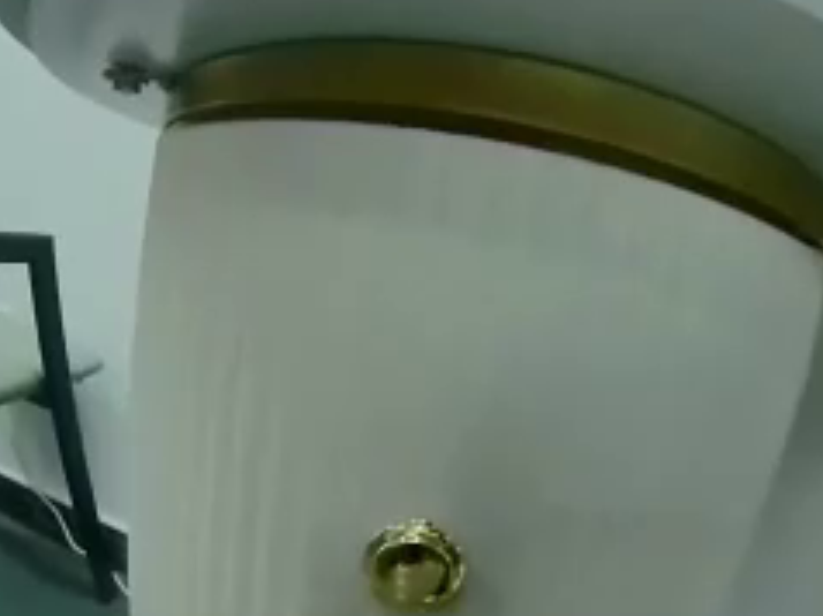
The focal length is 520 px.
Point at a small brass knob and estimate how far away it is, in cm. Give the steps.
Location: (413, 565)
Opposite edges: (368, 571), (461, 559)
Span in the image = sqrt((461 - 368)^2 + (571 - 559)^2) = 94 px
True span: about 2.8 cm
Distance from the camera = focal length * true span / span in the image = 520 * 2.8 / 94 = 15.5 cm
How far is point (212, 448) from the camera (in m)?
0.16
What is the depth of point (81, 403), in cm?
87.6
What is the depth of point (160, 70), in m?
0.19
